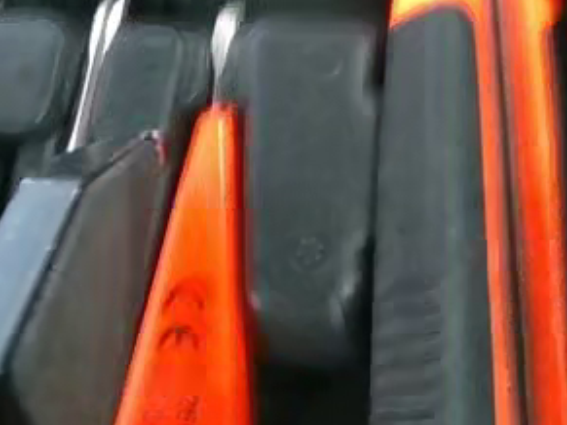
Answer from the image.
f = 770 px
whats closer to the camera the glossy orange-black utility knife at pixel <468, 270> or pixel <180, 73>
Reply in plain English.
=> The glossy orange-black utility knife at pixel <468, 270>, I think.
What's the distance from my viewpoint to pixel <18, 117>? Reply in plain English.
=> It's about 117 millimeters away.
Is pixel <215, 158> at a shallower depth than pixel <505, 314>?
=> No
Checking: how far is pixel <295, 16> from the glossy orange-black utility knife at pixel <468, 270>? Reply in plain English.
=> Straight line: 61 millimeters.
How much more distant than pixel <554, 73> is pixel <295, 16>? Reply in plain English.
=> The gap is 21 millimeters.
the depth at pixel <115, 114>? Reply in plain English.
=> I'd estimate 115 millimeters.
